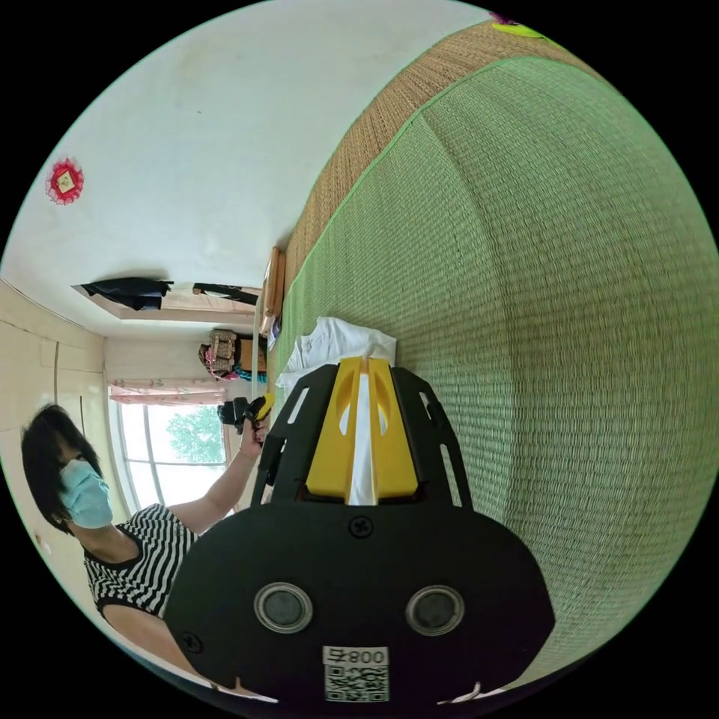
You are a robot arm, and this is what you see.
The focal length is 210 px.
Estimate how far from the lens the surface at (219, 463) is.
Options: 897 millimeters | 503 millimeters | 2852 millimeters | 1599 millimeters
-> 2852 millimeters
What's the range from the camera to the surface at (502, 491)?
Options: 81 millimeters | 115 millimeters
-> 115 millimeters
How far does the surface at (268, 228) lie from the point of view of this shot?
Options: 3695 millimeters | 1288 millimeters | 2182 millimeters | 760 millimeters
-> 760 millimeters
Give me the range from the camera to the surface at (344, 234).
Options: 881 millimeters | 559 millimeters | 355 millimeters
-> 355 millimeters
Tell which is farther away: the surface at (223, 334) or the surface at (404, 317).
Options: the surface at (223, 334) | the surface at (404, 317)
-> the surface at (223, 334)
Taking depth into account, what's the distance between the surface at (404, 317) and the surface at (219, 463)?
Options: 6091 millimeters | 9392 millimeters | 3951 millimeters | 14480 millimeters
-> 3951 millimeters
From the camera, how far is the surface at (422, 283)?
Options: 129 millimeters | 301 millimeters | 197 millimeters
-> 197 millimeters
